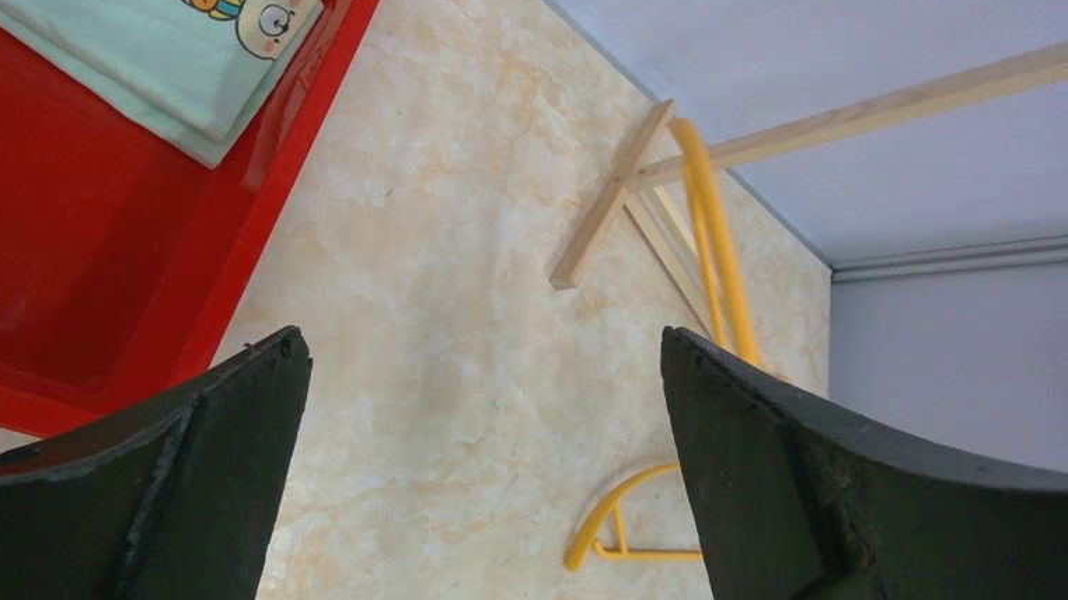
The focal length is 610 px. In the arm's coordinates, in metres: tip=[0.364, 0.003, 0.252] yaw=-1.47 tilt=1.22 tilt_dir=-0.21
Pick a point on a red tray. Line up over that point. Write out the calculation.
Red tray: at (70, 246)
Going straight down, the gripper lands at: (210, 379)
Error right in the image ≈ -0.073 m
Error up in the image ≈ 0.061 m
Image right, in the arm's axes = (cos(yaw), sin(yaw)) = (cos(-1.47), sin(-1.47)) = (0.101, -0.995)
Image up, in the arm's axes = (-sin(yaw), cos(yaw)) = (0.995, 0.101)
Move = error right × image right + error up × image up = -0.073 × (0.101, -0.995) + 0.061 × (0.995, 0.101) = (0.053, 0.079) m
Goal = tip + move = (0.364, 0.003) + (0.053, 0.079) = (0.417, 0.082) m
Distance to move = √(0.053² + 0.079²) = 0.095 m
Lined up already (within 0.02 m)? 0.095 ≥ 0.02, so no
